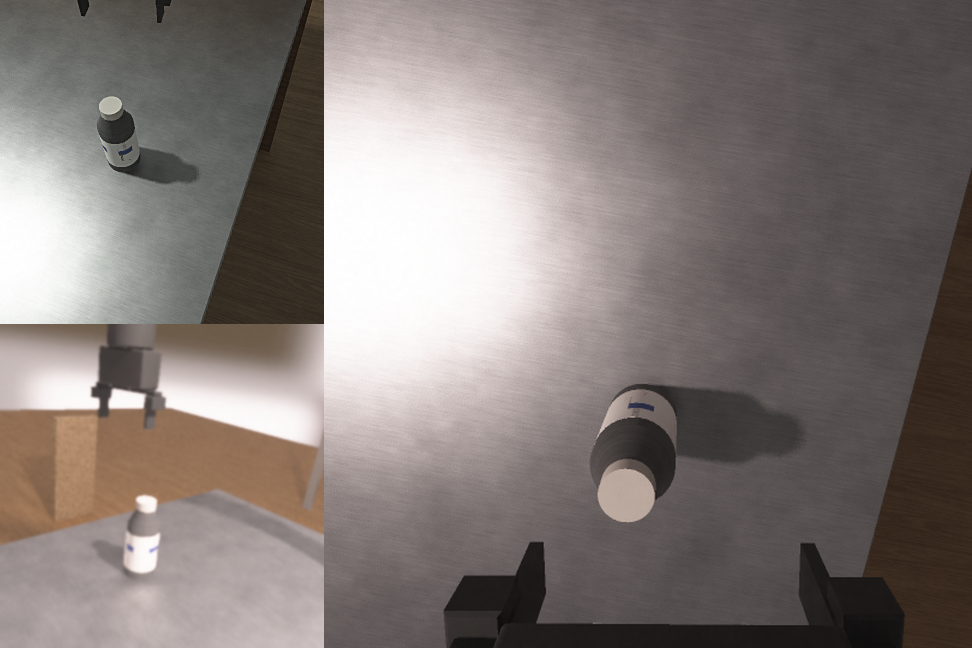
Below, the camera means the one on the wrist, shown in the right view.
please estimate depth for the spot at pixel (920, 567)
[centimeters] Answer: About 109.1cm.
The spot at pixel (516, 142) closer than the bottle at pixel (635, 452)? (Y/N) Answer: N.
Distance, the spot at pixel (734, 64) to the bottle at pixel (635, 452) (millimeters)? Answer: About 260mm.
